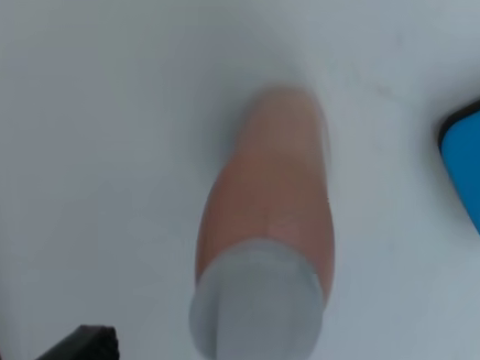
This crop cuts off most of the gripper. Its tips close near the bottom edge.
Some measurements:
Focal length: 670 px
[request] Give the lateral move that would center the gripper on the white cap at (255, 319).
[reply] Left: 15 millimeters
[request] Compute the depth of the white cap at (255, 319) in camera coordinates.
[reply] About 134 millimeters
